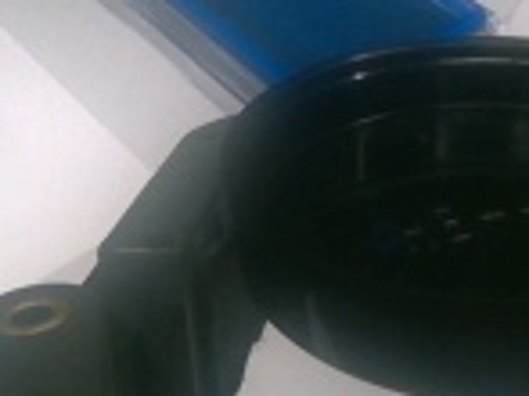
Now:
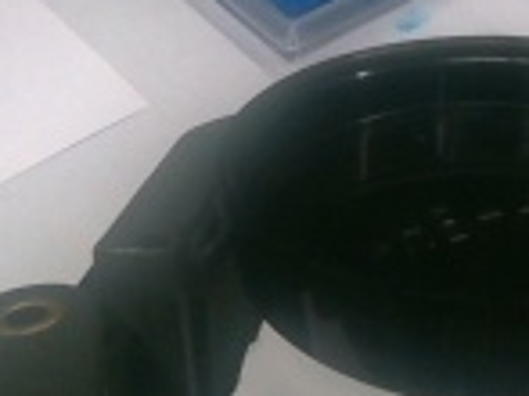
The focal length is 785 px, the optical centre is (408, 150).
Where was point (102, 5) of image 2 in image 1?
[133, 104]
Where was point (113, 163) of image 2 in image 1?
hidden
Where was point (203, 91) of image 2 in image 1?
hidden
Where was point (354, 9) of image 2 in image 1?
hidden
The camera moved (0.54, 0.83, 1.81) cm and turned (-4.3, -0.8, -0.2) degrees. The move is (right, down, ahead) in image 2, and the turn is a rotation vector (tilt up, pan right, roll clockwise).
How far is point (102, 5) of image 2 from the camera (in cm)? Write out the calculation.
In image 1: (133, 104)
Lens distortion: small
Without the rotation = (133, 104) rotated by (4.3, 0.8, 0.2) degrees = (144, 44)
Disparity in x = 144 - 102 = 42 px
Pixels from centre = 144 - 408 = -264 px
Depth = (focal length * move right - pixels from centre * move ahead) / disparity = (785 * 0.54 - (-264) * 1.81) / 42 = (423.9 - (-477.84)) / 42 = 901.74 / 42 = 21.5 cm
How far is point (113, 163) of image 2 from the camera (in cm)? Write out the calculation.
In image 1: hidden, so can't triangulate
Depth by eye ~ 18.0 cm
